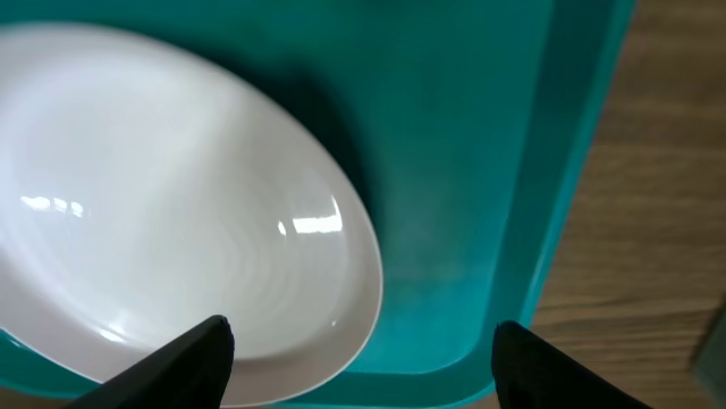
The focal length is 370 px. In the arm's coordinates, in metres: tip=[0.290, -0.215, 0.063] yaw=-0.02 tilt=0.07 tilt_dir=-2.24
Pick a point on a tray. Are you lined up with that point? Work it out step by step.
Tray: at (445, 91)
Going straight down, the gripper lands at: (368, 219)
Gap right in the picture ~ 0.026 m
Gap up in the picture ~ 0.049 m
Picture right, in the arm's axes = (cos(yaw), sin(yaw)) = (cos(-0.02), sin(-0.02)) = (1.000, -0.020)
Picture up, in the arm's axes = (-sin(yaw), cos(yaw)) = (0.020, 1.000)
Move = gap right * picture right + gap up * picture up = 0.026 * (1.000, -0.020) + 0.049 * (0.020, 1.000) = (0.027, 0.048) m
Goal = tip + move = (0.290, -0.215) + (0.027, 0.048) = (0.317, -0.167) m
Length of the move = sqrt(0.027**2 + 0.048**2) = 0.055 m
Lined up (within 0.02 m)? 0.055 >= 0.02, so no
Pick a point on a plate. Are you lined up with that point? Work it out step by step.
Plate: at (183, 211)
Going straight down, the gripper lands at: (368, 219)
Gap right in the picture ~ -0.078 m
Gap up in the picture ~ -0.003 m
Picture right, in the arm's axes = (cos(yaw), sin(yaw)) = (cos(-0.02), sin(-0.02)) = (1.000, -0.020)
Picture up, in the arm's axes = (-sin(yaw), cos(yaw)) = (0.020, 1.000)
Move = gap right * picture right + gap up * picture up = -0.078 * (1.000, -0.020) + (-0.003) * (0.020, 1.000) = (-0.078, -0.001) m
Goal = tip + move = (0.290, -0.215) + (-0.078, -0.001) = (0.212, -0.216) m
Length of the move = sqrt((-0.078)**2 + (-0.001)**2) = 0.078 m
Lined up (within 0.02 m)? 0.078 >= 0.02, so no
